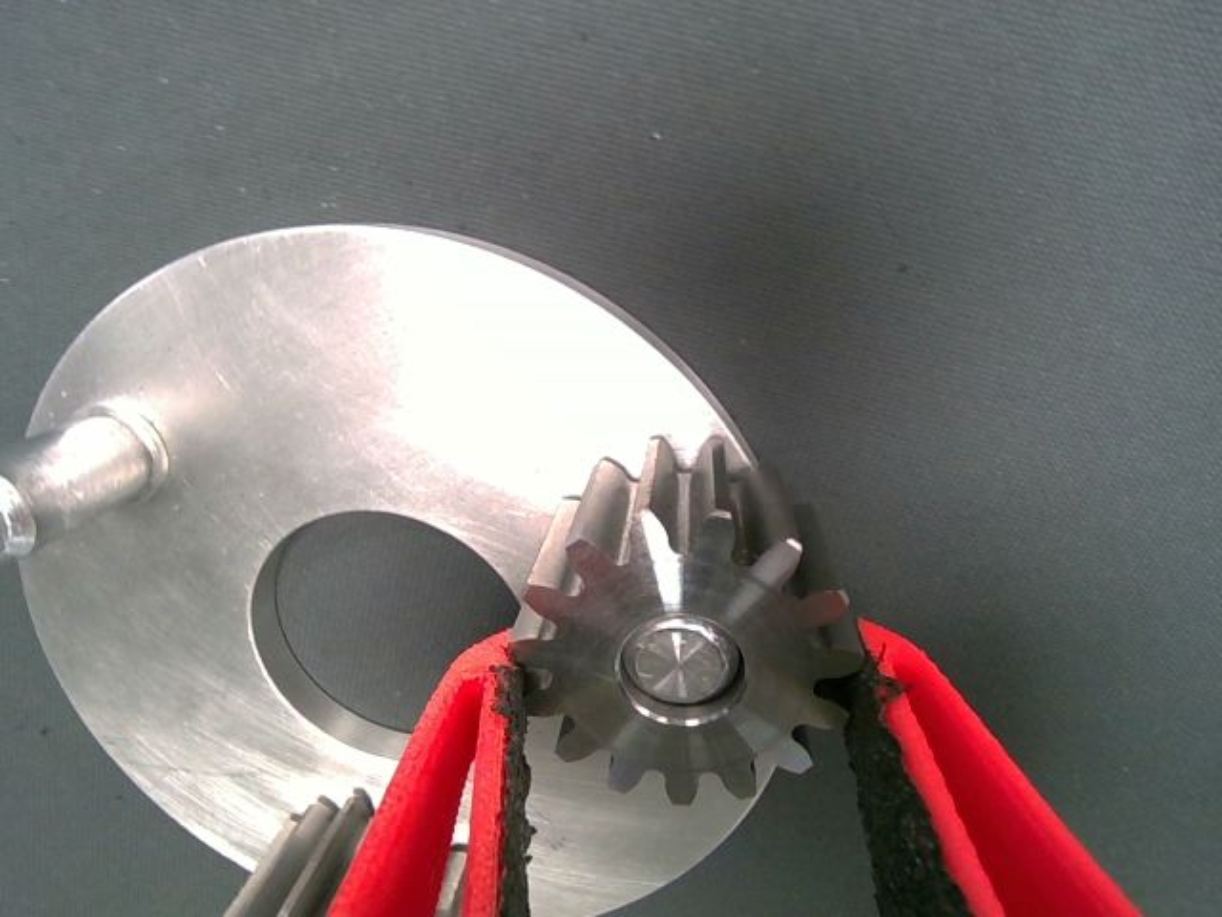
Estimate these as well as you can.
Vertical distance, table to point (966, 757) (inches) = 2.0
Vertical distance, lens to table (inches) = 4.3
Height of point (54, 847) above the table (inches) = 0.0
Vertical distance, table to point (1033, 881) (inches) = 2.4
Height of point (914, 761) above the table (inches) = 2.0
